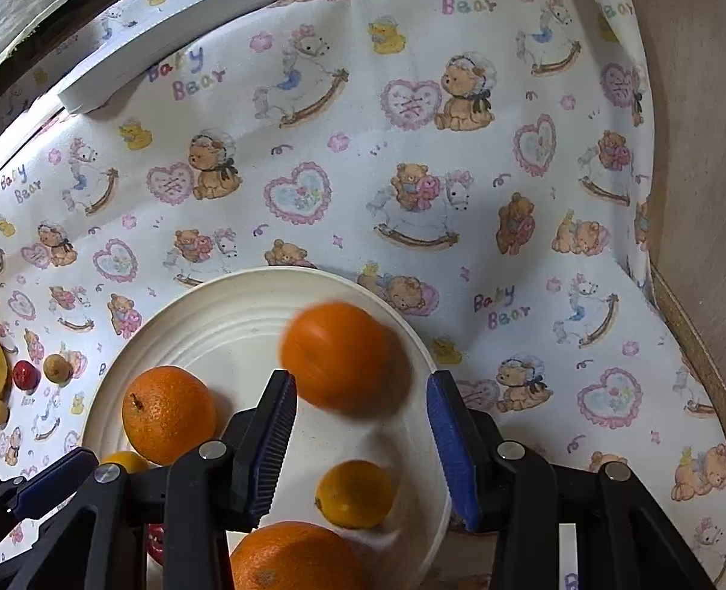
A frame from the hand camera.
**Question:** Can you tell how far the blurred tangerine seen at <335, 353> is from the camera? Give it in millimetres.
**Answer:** 142mm

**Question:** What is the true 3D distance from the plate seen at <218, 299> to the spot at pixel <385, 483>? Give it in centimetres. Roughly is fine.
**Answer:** 14cm

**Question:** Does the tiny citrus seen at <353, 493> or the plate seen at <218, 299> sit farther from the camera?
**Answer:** The plate

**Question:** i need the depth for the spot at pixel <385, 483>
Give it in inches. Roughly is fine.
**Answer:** 5in

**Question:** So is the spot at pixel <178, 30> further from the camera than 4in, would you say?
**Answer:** Yes

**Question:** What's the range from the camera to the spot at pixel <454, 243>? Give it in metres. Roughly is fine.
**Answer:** 0.18m

